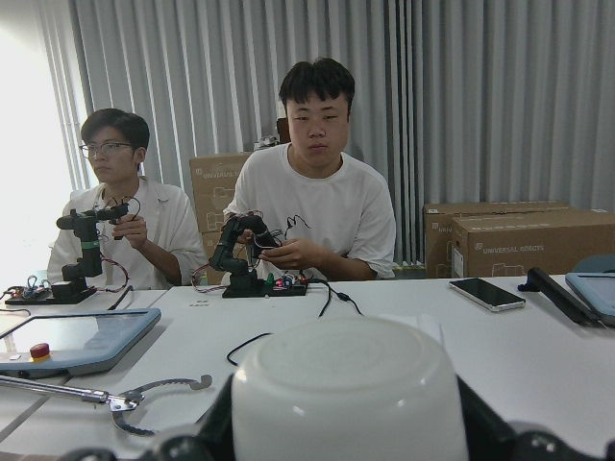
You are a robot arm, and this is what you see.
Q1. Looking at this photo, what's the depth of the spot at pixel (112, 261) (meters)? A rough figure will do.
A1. Approx. 1.25 meters

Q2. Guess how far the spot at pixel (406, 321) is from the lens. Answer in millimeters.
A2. Approx. 856 millimeters

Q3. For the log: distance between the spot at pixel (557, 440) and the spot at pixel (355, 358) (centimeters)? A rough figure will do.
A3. Approx. 5 centimeters

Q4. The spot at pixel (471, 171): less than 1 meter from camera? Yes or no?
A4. No

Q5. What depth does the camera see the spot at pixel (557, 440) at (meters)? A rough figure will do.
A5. Approx. 0.11 meters

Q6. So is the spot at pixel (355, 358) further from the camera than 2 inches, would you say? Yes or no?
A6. Yes

